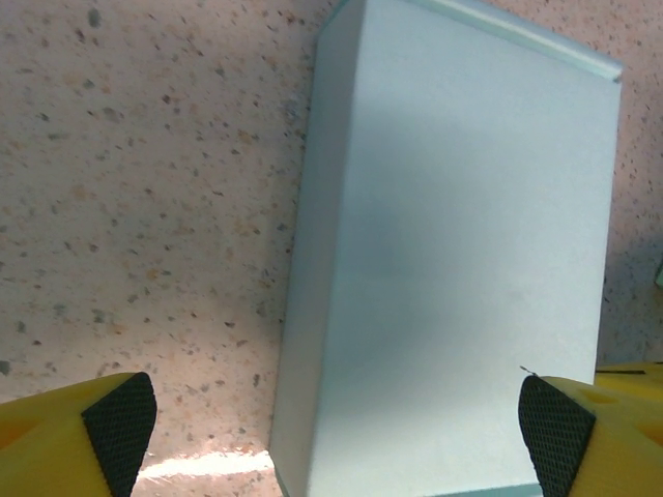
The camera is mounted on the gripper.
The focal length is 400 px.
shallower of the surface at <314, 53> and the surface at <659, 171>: the surface at <314, 53>
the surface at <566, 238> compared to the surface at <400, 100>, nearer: the surface at <400, 100>
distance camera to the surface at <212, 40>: 13 centimeters
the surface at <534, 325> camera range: 13 centimeters
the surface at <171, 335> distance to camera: 13 centimeters
